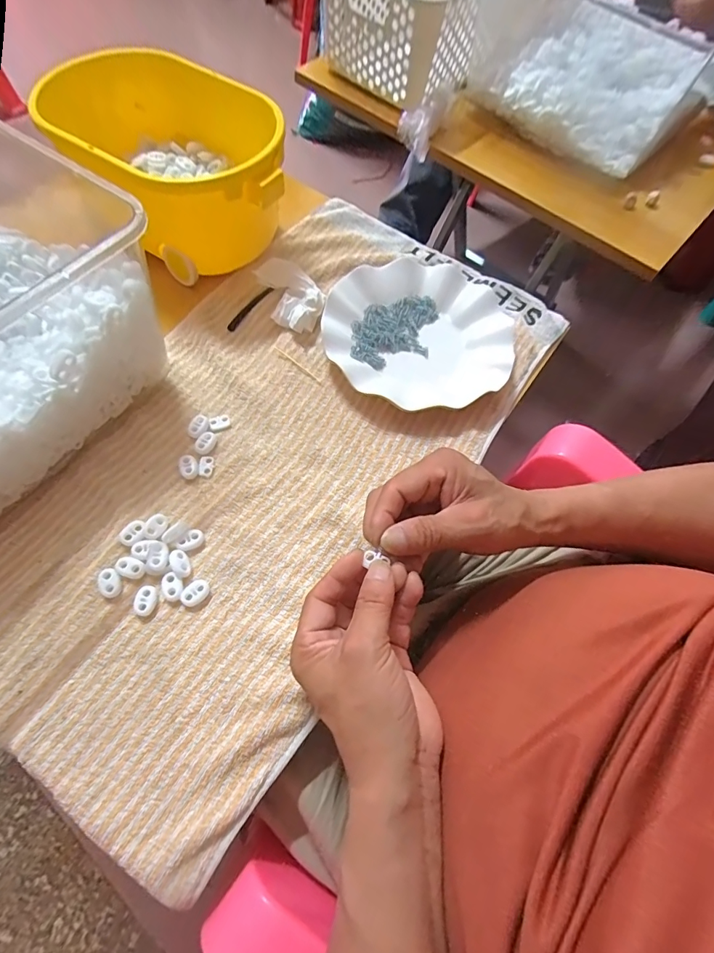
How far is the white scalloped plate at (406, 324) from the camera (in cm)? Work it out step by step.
Edge pixels: (320, 333), (513, 333)
Actual size ≈ 19.4 cm
Apparent size = 513 - 320 = 193 px
Focal length ≈ 420 px
Depth = focal length × actual size / apparent size = 420 × 19.4 / 193 = 42.2 cm
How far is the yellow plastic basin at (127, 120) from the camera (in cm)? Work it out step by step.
Edge pixels: (32, 122), (285, 122)
Actual size ≈ 25.4 cm
Apparent size = 285 - 32 = 253 px
Depth = focal length × actual size / apparent size = 420 × 25.4 / 253 = 42.2 cm
